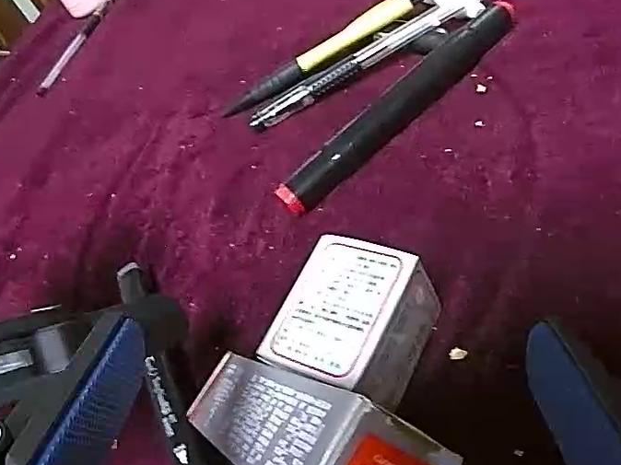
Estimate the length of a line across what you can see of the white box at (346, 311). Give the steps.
True size ≈ 4.6 cm
Opposite edges: (290, 290), (427, 341)
Size in pixels = sqrt((427 - 290)^2 + (341 - 290)^2) = 146 px
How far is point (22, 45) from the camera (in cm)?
58.1
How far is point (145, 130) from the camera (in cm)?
34.0
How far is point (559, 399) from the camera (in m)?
0.09
